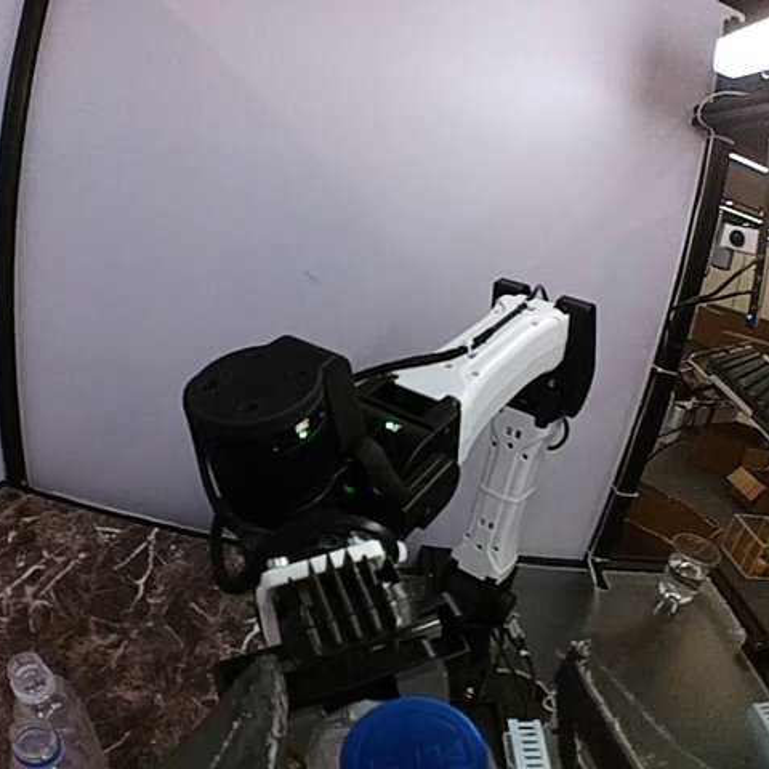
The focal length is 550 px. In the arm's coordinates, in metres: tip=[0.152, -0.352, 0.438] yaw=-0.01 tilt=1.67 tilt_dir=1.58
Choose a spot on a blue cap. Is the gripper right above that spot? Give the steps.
Blue cap: at (415, 732)
Spot straight below the gripper: (413, 714)
Error right in the picture ≈ 0.000 m
Error up in the picture ≈ -0.003 m
Picture right, in the arm's axes = (cos(yaw), sin(yaw)) = (cos(-0.01), sin(-0.01)) = (1.000, -0.010)
Picture up, in the arm's axes = (-sin(yaw), cos(yaw)) = (0.010, 1.000)
Move = error right * picture right + error up * picture up = 0.000 * (1.000, -0.010) + (-0.003) * (0.010, 1.000) = (0.000, -0.003) m
Goal = tip + move = (0.152, -0.352) + (0.000, -0.003) = (0.152, -0.355) m
Length of the move = sqrt(0.000^2 + (-0.003)^2) = 0.003 m
Lined up (within 0.02 m)? 0.003 < 0.02, so yes
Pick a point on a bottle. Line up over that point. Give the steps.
Bottle: at (45, 697)
Spot straight below the gripper: (413, 714)
Error right in the picture ≈ -0.210 m
Error up in the picture ≈ 0.117 m
Picture right, in the arm's axes = (cos(yaw), sin(yaw)) = (cos(-0.01), sin(-0.01)) = (1.000, -0.010)
Picture up, in the arm's axes = (-sin(yaw), cos(yaw)) = (0.010, 1.000)
Move = error right * picture right + error up * picture up = -0.210 * (1.000, -0.010) + 0.117 * (0.010, 1.000) = (-0.209, 0.119) m
Goal = tip + move = (0.152, -0.352) + (-0.209, 0.119) = (-0.057, -0.233) m
Length of the move = sqrt((-0.209)^2 + 0.119^2) = 0.241 m
Already lined up (within 0.02 m)? 0.241 >= 0.02, so no
